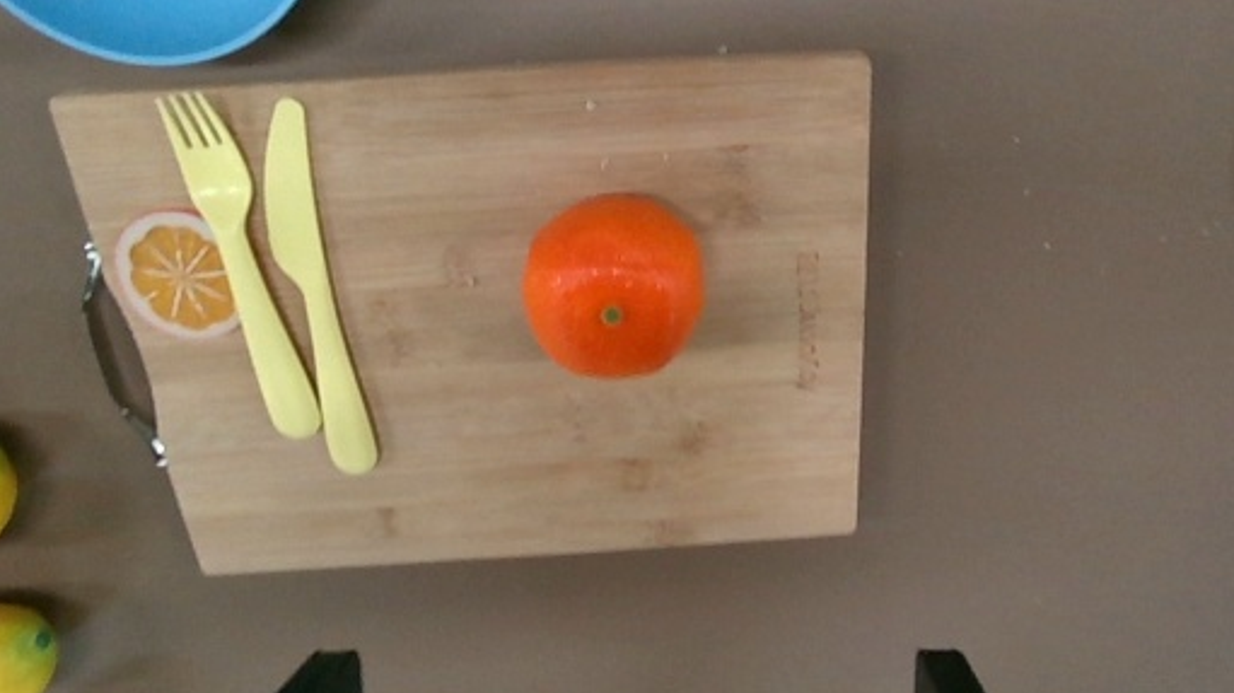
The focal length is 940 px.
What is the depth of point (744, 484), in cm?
45.9
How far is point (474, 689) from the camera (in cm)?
51.7
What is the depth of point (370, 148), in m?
0.381
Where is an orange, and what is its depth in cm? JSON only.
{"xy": [614, 269], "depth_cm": 35.3}
